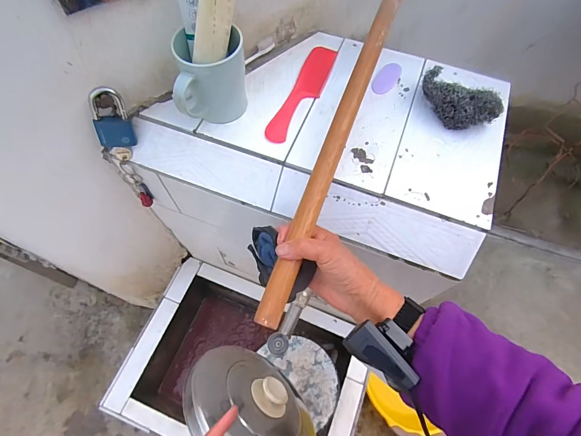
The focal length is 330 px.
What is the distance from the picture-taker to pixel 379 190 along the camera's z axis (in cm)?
43.7

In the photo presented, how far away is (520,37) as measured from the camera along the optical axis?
1236 mm

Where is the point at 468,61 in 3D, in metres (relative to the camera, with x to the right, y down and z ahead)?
(0.762, -0.668, 1.423)

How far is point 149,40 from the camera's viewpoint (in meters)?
0.429

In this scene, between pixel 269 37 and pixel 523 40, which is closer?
pixel 269 37

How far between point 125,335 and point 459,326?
122.8 centimetres

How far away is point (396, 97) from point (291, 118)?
0.542 feet

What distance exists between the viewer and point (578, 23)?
106.4 centimetres

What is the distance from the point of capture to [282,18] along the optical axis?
0.524m

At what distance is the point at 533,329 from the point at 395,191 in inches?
43.48

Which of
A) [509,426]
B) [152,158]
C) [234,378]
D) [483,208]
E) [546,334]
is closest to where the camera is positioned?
[509,426]

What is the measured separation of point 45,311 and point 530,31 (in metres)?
2.049

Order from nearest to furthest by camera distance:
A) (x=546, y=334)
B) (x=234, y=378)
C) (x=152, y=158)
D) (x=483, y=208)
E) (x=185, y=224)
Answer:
(x=483, y=208) < (x=152, y=158) < (x=234, y=378) < (x=185, y=224) < (x=546, y=334)

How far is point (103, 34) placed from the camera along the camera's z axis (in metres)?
0.394

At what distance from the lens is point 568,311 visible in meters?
1.206

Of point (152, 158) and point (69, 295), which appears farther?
point (69, 295)

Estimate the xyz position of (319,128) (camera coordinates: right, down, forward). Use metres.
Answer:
(0.042, -0.128, 0.479)

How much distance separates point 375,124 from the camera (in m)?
0.484

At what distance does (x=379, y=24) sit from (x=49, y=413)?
57.04 inches

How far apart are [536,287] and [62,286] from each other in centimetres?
178.3

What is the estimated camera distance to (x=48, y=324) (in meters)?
1.226

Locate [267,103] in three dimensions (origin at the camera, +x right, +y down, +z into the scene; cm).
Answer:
(-3.4, -17.2, 49.9)

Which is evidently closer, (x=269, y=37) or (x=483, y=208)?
(x=483, y=208)
